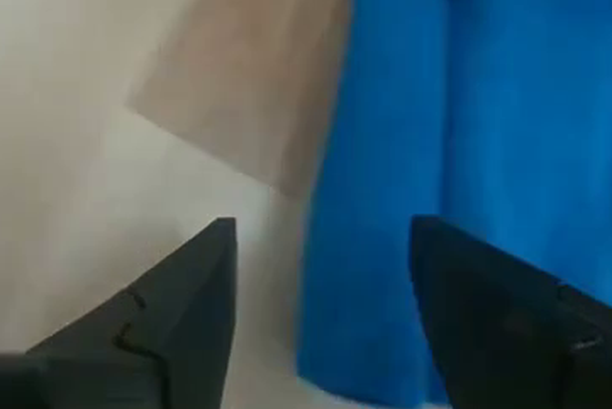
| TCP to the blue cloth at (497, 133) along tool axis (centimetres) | 5.5 |
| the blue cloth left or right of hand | right |
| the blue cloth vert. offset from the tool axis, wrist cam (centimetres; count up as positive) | 0.3 |
